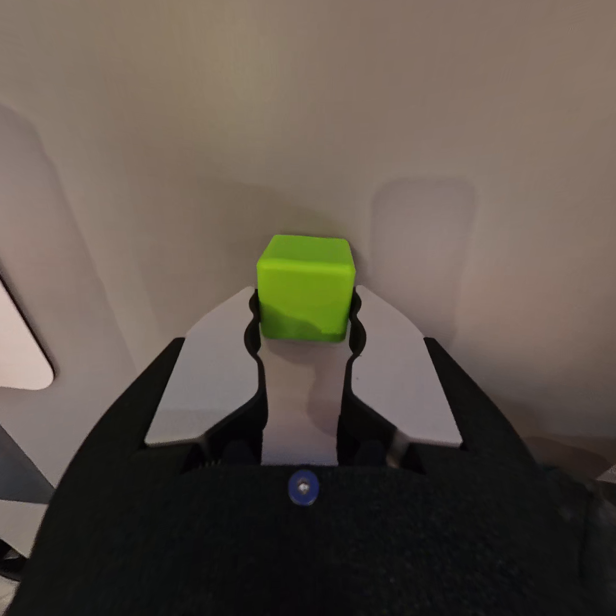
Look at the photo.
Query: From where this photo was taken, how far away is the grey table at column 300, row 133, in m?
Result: 0.12m
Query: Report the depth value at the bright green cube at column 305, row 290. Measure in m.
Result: 0.11m
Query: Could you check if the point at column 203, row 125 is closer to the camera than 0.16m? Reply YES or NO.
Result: YES
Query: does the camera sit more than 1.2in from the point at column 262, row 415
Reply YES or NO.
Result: YES
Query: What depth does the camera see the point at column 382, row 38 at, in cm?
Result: 10cm
